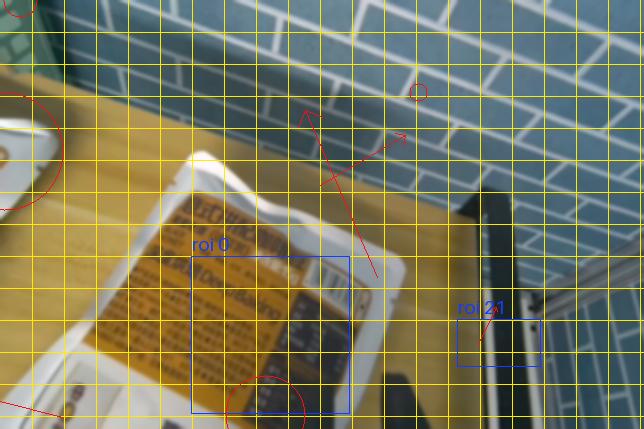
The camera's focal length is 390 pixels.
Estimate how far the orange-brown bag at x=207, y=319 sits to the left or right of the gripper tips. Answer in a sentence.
Compared with the fingertips, the orange-brown bag at x=207, y=319 sits off to the side by 44 mm to the left.

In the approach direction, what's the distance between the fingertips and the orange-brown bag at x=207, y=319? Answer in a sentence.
The orange-brown bag at x=207, y=319 lies ahead of the gripper tips, along the gripper axis, by 26 mm.

